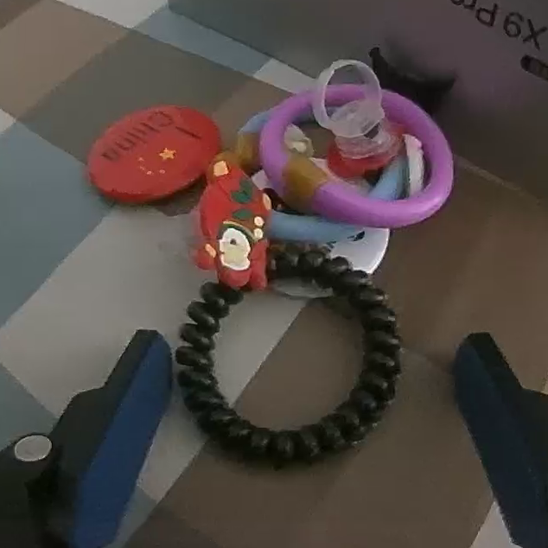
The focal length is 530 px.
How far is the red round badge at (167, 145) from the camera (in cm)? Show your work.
True span ≈ 4.2 cm
Endpoints: (92, 183), (214, 122)
Apparent span = √((214 − 92)² + (183 − 122)²) = 136 px
Distance from the camera = focal length × true span / apparent span = 530 × 4.2 / 136 = 16.4 cm
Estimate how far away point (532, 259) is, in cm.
14.2
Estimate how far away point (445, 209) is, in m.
0.153
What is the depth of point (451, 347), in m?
0.127
